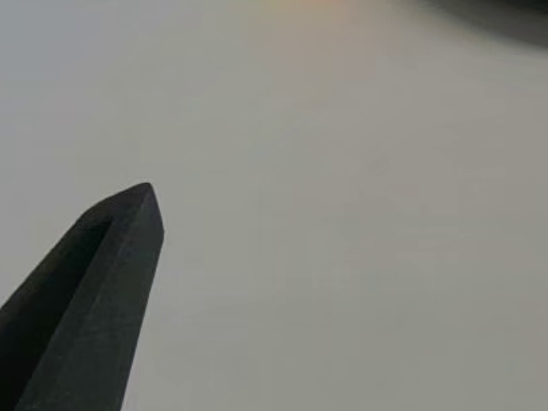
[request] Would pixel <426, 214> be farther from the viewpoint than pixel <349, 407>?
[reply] Yes.
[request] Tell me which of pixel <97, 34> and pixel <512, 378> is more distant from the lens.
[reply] Pixel <97, 34>.
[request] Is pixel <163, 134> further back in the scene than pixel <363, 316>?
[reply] Yes.
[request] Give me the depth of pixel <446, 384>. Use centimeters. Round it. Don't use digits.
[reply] Twenty-two centimetres.
